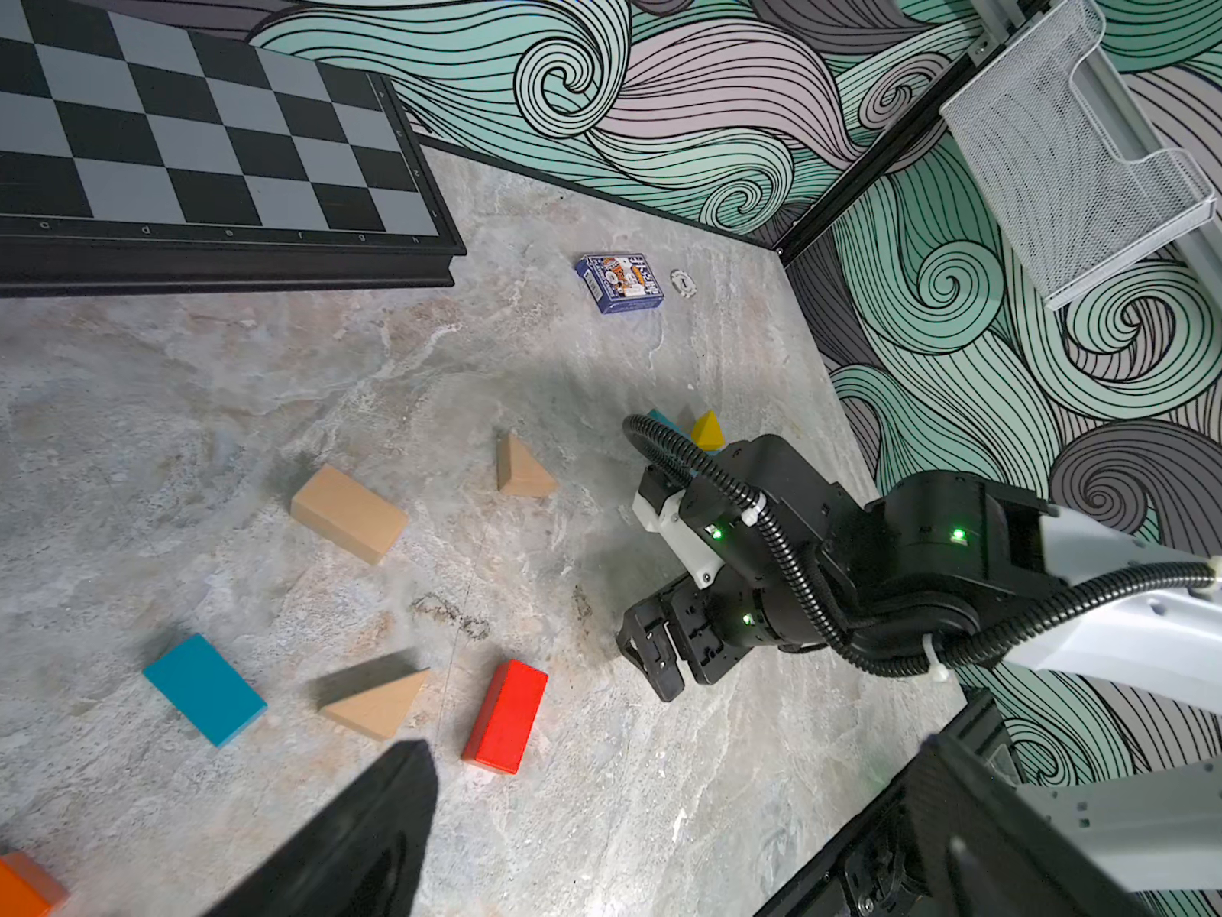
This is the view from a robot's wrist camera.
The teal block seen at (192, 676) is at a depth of 10.1 inches.
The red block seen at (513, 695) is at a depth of 13.2 inches.
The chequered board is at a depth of 12.4 inches.
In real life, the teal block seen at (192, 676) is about 2.0 inches long.
